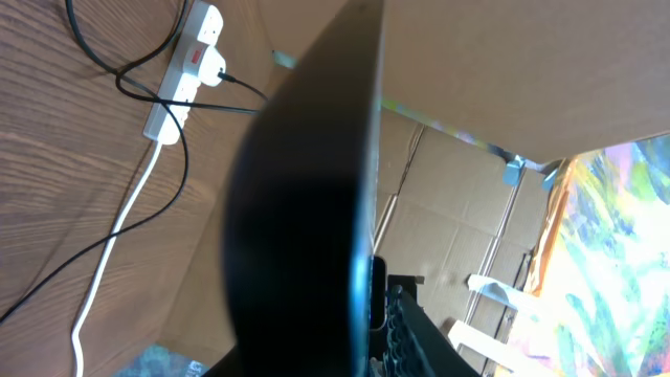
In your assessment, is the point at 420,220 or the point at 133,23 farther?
the point at 420,220

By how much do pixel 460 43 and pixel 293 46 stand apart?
0.396m

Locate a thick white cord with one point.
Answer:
[116,227]

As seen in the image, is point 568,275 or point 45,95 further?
point 568,275

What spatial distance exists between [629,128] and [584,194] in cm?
43.6

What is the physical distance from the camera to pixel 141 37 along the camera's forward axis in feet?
1.292

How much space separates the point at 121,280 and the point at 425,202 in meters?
0.720

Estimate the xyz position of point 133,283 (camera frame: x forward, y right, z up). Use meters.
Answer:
(0.617, -0.370, -0.172)

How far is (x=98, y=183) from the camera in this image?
0.421 m

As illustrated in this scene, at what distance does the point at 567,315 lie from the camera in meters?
0.920

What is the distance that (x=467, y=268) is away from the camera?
36.74 inches

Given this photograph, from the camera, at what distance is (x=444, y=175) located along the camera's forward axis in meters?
0.939

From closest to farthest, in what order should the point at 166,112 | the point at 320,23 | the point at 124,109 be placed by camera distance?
1. the point at 124,109
2. the point at 166,112
3. the point at 320,23

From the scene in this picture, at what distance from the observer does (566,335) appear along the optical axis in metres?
0.918

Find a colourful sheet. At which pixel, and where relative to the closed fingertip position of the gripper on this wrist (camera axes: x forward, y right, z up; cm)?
(618, 241), offset (83.7, 78.2, -11.1)

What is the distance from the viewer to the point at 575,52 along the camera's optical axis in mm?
462

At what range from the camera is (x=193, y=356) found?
2.918 feet

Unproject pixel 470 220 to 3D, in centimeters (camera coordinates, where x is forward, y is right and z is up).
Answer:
(93.6, 37.0, -8.6)

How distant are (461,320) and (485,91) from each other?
61.9cm
